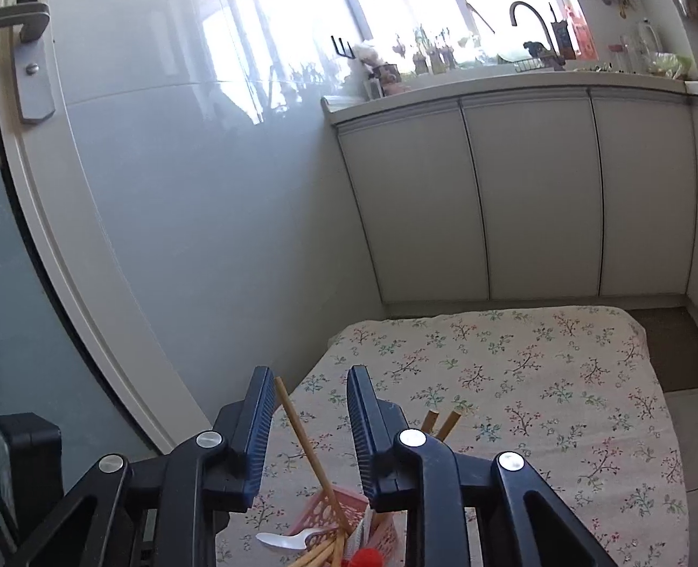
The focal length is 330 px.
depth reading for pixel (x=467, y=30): 110.3 centimetres
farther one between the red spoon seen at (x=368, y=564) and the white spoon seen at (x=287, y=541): the white spoon
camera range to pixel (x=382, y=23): 125.1 centimetres
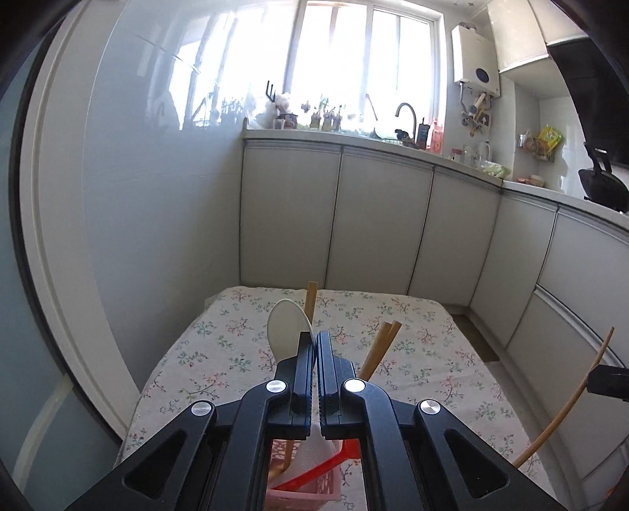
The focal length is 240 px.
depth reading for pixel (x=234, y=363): 37.3 centimetres
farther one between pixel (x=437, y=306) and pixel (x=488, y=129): pixel (x=488, y=129)
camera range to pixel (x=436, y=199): 92.8 centimetres
